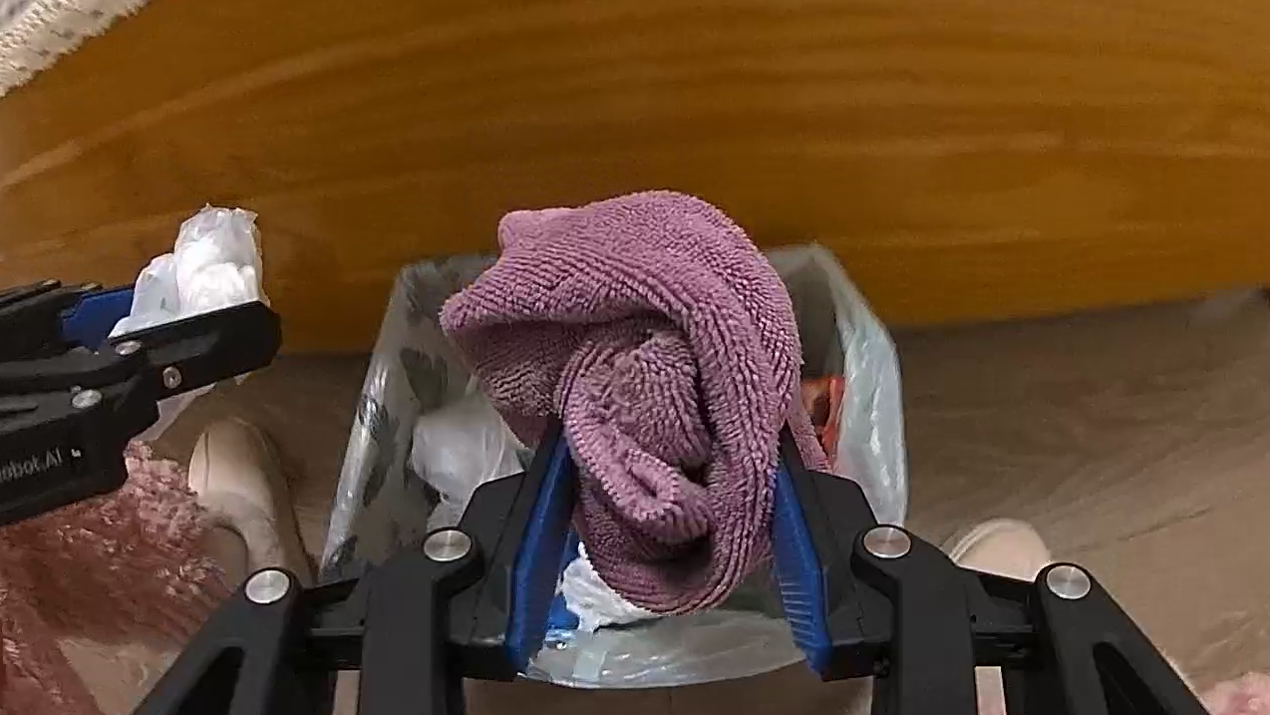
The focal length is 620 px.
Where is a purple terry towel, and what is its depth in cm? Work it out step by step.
Location: (636, 319)
Opposite edges: (568, 437), (788, 296)
Size in the image = √((788 - 568)² + (437 - 296)²) = 261 px
True size ≈ 4.4 cm
Distance = focal length × true size / size in the image = 620 × 4.4 / 261 = 10.5 cm
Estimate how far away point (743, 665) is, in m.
0.21
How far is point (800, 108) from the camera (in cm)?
24.5
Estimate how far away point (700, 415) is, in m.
0.10
